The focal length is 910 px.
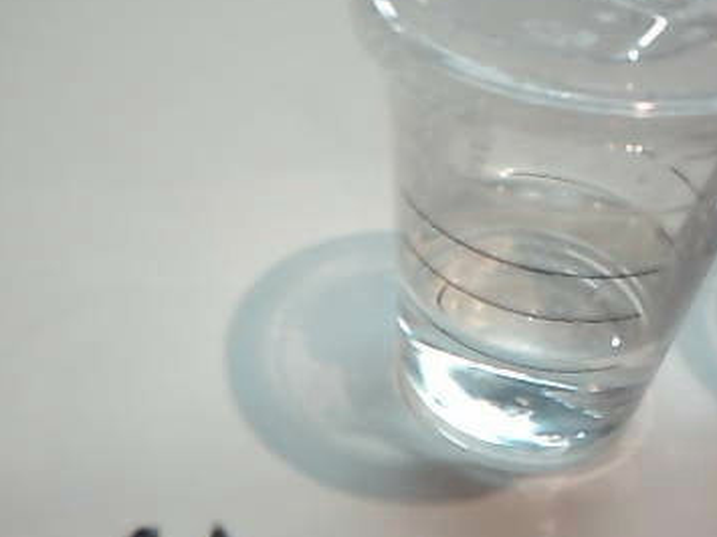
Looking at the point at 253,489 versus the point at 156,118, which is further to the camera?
the point at 156,118

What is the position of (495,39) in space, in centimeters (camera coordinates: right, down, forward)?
(2.6, -4.3, 17.4)

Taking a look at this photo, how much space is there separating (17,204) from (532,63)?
21.6cm

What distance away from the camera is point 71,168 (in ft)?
1.10

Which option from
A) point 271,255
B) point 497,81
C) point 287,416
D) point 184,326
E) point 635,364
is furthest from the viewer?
point 271,255

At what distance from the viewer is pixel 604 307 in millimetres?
206

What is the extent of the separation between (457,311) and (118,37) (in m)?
0.26

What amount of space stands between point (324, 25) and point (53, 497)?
261 millimetres

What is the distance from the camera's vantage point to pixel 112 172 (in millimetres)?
334

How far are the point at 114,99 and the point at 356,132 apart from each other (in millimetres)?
103

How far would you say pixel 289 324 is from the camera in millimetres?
283

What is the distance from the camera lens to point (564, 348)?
215 mm

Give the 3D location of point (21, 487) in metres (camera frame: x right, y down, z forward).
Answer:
(-0.088, 0.057, 0.237)

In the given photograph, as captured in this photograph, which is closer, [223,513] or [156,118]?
[223,513]

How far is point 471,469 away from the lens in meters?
0.25

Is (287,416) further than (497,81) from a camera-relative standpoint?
Yes

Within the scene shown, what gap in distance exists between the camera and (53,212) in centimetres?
31.7

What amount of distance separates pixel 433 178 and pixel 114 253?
0.15 m

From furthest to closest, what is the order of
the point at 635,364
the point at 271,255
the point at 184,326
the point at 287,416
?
the point at 271,255 > the point at 184,326 > the point at 287,416 > the point at 635,364

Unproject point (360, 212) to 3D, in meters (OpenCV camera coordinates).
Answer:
(0.001, -0.020, 0.323)

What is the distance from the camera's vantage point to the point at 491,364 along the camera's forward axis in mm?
223

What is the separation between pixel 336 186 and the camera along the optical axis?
13.10 inches
